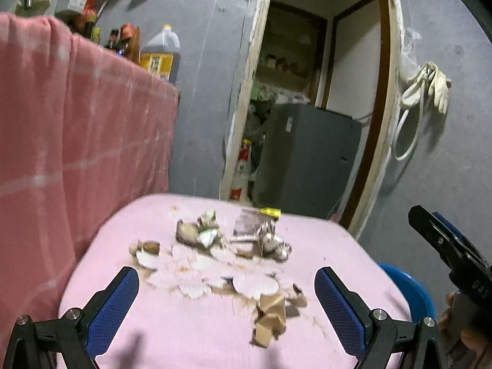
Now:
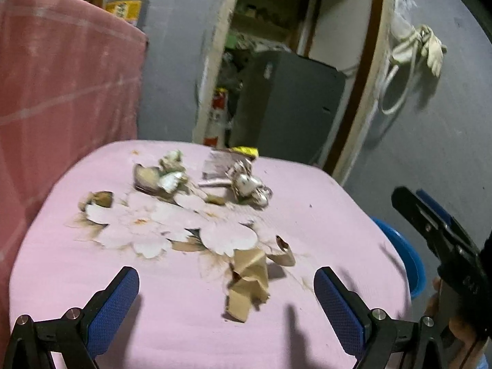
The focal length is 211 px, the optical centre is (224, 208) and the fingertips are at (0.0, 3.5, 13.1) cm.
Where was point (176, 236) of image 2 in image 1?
[214, 282]
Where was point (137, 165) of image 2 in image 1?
[179, 221]
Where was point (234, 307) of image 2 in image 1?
[259, 336]
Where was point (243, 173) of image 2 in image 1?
[268, 232]
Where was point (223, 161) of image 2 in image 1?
[251, 221]
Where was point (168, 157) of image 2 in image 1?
[205, 216]
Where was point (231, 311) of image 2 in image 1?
[256, 339]
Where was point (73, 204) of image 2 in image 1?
[123, 248]
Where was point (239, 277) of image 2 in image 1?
[264, 314]
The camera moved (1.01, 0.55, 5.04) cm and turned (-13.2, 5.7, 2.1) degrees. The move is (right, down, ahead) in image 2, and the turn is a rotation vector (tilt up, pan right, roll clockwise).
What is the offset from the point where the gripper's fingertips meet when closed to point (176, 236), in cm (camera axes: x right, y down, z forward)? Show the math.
Match in image 1: (214, 282)
Lens distortion: small
With the camera's turn undone = (214, 282) rotated by (13.2, -5.7, -2.1) degrees = (196, 232)
Disparity in x = 196 − 176 = 20 px
Pixels from centre = 196 − 224 = -28 px
Depth = (focal length × move right − pixels from centre × move ahead) / disparity = (211 × 1.01 − (-28) × 5.04) / 20 = (213.11 − (-141.12)) / 20 = 354.23 / 20 = 17.7 cm
Right of the camera = (x − centre x) × depth / focal length = (176 − 224) × 17.7 / 211 = -4.0 cm
Down from the camera = (y − centre y) × depth / focal length = (236 − 208) × 17.7 / 211 = 2.3 cm
Offset = (right, down, depth) − fingertips = (-4.0, 2.3, 17.7) − (0.0, 3.5, 13.1) = (-4.0, -1.2, 4.6) cm
Between the fingers? no
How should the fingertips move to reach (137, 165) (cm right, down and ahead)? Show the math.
Match in image 1: (179, 221)
Lens distortion: too large to triangulate
Depth by eye ≈ 22.2 cm
Right of the camera ≈ -9.9 cm
Down from the camera ≈ -4.9 cm
Offset = (right, down, depth) − fingertips = (-9.9, -4.9, 22.2) − (0.0, 3.5, 13.1) = (-9.9, -8.4, 9.1) cm
Between the fingers? no
